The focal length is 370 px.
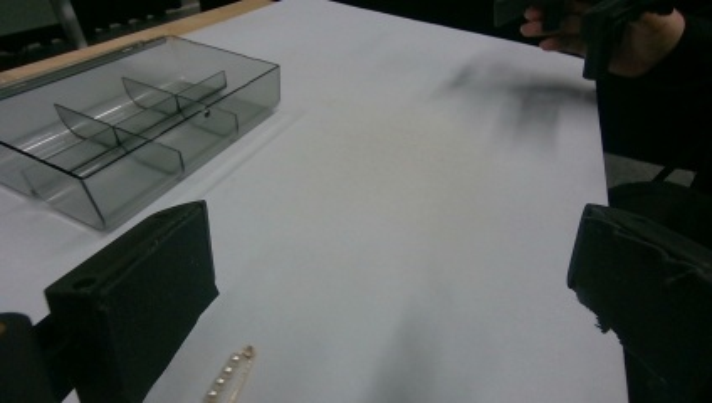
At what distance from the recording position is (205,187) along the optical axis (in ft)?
0.845

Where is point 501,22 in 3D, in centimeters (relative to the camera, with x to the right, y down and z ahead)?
(14.9, -18.5, 37.3)

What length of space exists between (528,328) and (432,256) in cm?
6.6

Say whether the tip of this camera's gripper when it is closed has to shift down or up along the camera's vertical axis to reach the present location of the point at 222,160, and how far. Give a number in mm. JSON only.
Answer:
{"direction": "up", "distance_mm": 40}

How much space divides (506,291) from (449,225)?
0.187 ft

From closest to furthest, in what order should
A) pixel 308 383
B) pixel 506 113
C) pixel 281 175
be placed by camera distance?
pixel 308 383, pixel 281 175, pixel 506 113

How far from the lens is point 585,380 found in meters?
0.179

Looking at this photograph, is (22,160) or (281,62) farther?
(281,62)

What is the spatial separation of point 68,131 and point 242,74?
0.473 ft

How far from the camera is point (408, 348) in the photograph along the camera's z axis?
183 millimetres

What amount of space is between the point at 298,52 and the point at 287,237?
0.306 metres

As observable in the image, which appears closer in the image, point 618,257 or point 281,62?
point 618,257

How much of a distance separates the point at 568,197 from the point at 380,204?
0.499ft

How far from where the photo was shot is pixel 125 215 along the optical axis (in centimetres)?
22.4

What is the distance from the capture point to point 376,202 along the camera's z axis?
26.1cm

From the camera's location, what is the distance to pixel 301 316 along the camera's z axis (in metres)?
0.191

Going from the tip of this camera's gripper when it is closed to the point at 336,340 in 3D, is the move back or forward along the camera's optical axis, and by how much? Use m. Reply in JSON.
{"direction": "forward", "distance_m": 0.069}

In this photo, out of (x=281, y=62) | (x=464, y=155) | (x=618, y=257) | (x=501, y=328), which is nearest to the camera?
(x=618, y=257)

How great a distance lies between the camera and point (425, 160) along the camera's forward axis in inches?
12.01

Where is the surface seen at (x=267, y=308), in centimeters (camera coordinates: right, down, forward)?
(-4.7, 5.6, 19.2)

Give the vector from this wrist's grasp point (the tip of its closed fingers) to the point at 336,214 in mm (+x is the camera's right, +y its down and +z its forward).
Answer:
(-23, 1, 135)

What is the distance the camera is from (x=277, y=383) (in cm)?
16.5

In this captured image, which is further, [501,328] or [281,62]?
[281,62]

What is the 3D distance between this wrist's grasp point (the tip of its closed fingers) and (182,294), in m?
0.061

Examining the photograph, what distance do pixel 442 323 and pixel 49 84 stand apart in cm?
32.2

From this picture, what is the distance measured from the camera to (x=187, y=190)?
0.830ft

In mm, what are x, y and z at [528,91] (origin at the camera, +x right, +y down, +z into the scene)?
(202, -130, 426)
